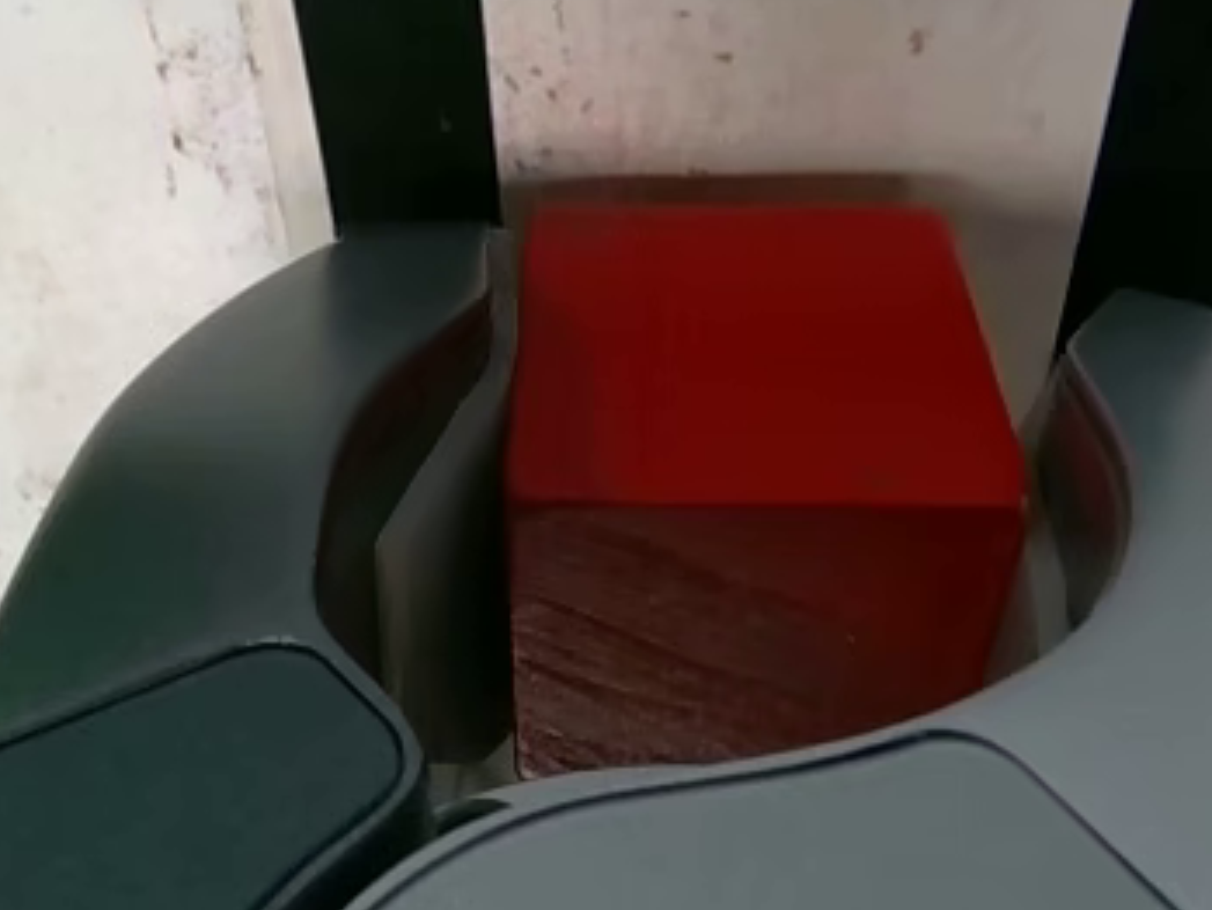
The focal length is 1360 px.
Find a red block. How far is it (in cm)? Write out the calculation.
Position in the image: (765, 463)
Edge pixels: (508, 491), (1022, 491)
Size in pixels = 1022 - 508 = 514 px
Real size ~ 3.8 cm
Depth = focal length * real size / size in pixels = 1360 * 3.8 / 514 = 10.1 cm
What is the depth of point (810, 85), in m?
0.134
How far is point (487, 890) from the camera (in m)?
0.060
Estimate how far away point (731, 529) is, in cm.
10.2
